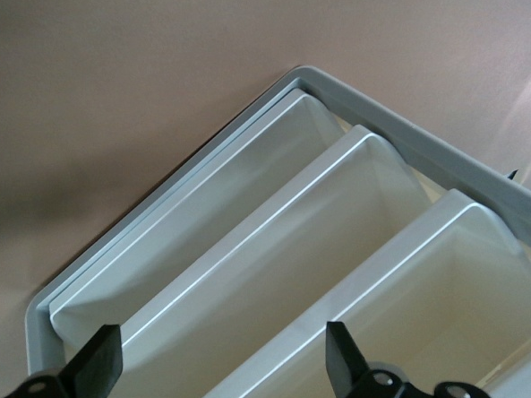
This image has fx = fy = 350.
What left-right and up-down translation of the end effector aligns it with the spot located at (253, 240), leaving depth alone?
Centering the claw on the spot located at (253, 240) means moving it 0.014 m to the right and 0.034 m up.
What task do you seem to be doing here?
I seem to be reaching toward the pale containers inside a grey tub, perhaps to pick one up, though nothing is in my grip yet.
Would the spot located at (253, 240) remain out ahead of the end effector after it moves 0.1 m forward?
no
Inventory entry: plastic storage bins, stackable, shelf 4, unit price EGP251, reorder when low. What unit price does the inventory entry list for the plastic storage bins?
The entry lists a unit price of EGP251.
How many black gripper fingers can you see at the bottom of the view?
Two.
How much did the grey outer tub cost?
Can't tell from the photo.
